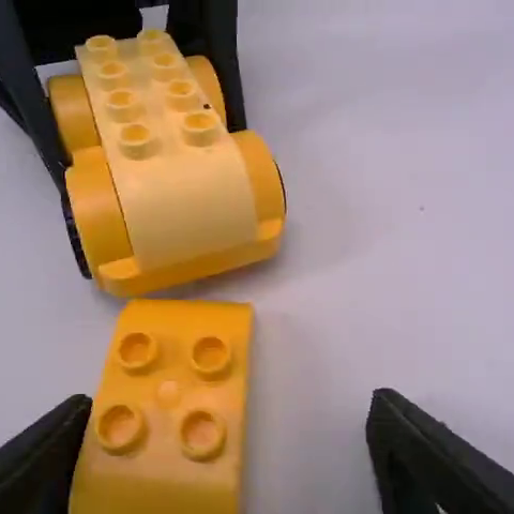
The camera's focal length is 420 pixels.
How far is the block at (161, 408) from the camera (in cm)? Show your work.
Real size ~ 3.2 cm
Opposite edges: (93, 404), (246, 413)
Size in the image = sqrt((246 - 93)**2 + (413 - 404)**2) = 153 px
Distance from the camera = focal length * real size / size in the image = 420 * 3.2 / 153 = 8.8 cm
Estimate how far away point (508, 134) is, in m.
0.166
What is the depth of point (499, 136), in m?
0.165
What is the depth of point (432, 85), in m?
0.190
